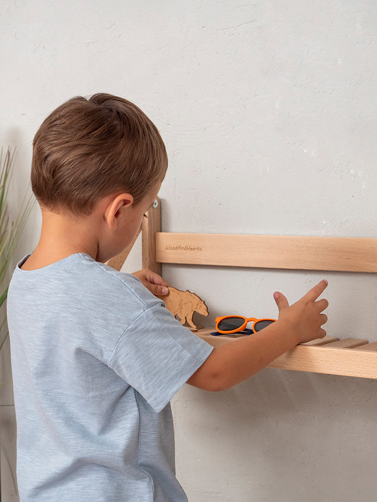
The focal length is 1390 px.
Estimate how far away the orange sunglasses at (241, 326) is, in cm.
210.9
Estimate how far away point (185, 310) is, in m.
2.180
